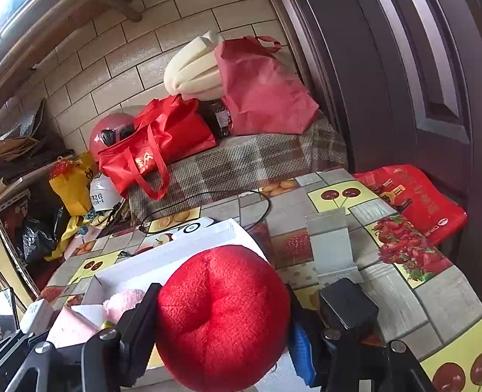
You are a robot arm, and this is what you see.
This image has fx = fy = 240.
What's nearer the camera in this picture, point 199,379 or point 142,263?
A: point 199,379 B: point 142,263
A: point 199,379
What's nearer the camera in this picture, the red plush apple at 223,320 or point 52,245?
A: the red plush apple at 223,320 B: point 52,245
A: the red plush apple at 223,320
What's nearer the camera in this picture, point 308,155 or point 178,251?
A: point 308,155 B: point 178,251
B: point 178,251
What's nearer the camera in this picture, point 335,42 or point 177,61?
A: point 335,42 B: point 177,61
A: point 335,42
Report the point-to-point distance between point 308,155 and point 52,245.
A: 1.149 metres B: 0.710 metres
A: 1.149 metres
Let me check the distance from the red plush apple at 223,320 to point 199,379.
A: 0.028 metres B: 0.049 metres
A: 0.028 metres
